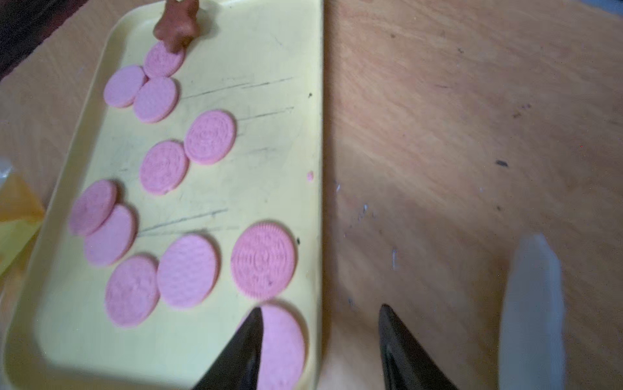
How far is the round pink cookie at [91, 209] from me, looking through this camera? 173 mm
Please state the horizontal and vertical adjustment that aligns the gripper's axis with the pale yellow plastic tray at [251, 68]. left 55 mm; up 93 mm
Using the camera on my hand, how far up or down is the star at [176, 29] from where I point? up 123 mm
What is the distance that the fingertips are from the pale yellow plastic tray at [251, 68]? 180 mm
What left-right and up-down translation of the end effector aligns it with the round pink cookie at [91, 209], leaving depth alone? left 179 mm; up 0 mm
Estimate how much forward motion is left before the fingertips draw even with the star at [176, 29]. 173 mm
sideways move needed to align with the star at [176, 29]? left 128 mm
